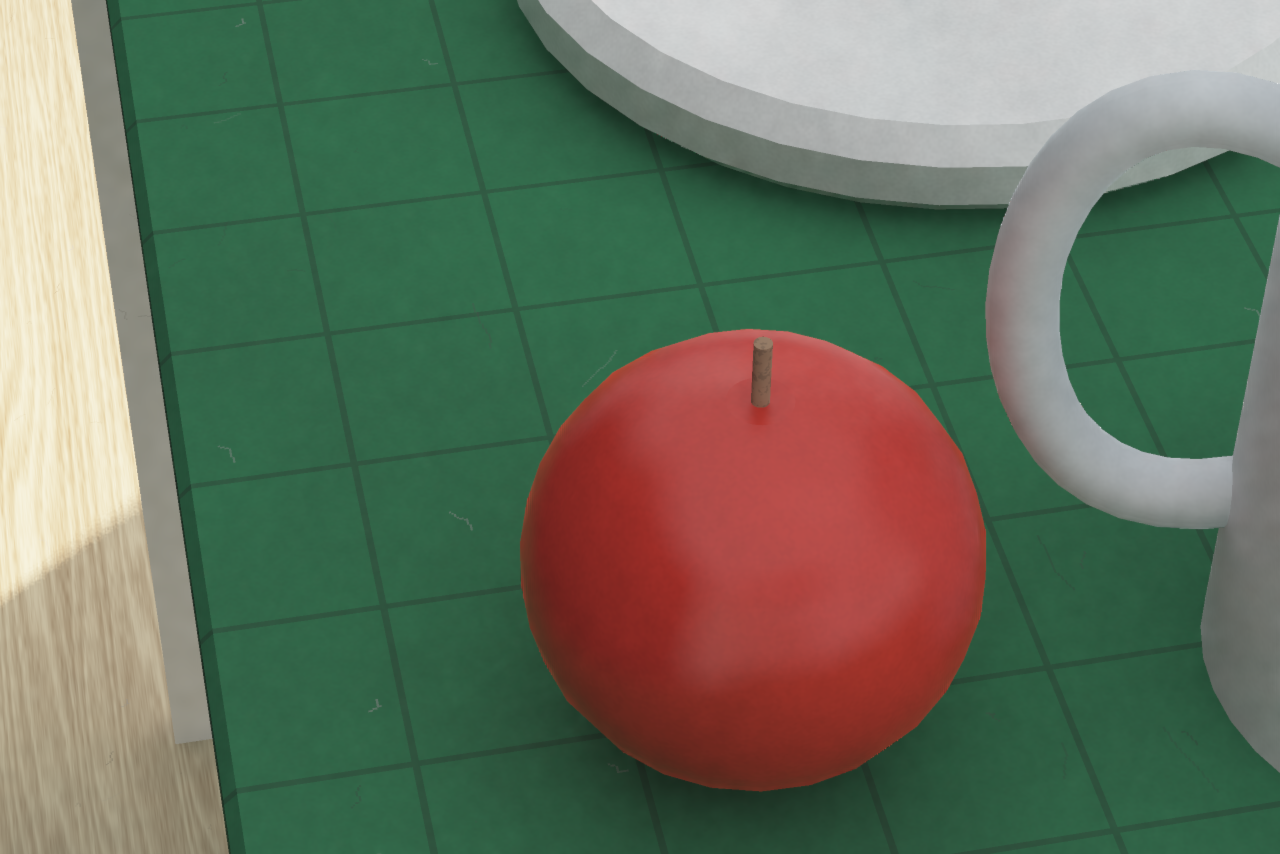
Prompt: Say whether point (995, 596) is located less than 200 mm from the camera that shot this.
Response: No

Prompt: Tell me how far into the scene point (86, 642) sits, measured from the camera. (in mm) Reply in plain English.
Response: Approximately 1703 mm.

Prompt: does the camera sit more than 300 mm from point (895, 833)
Response: Yes

Prompt: Looking at this photo, what's the depth of point (870, 707), in mm? Reply in plain English.
Response: Depth: 406 mm.

Prompt: Based on this photo, what's the distance between point (995, 596) and point (870, 707), in mm? Reply in plain English.
Response: They're about 62 mm apart.

Prompt: If I'm looking through this camera, how far away is point (421, 65), in mm? Reply in plain English.
Response: About 556 mm.

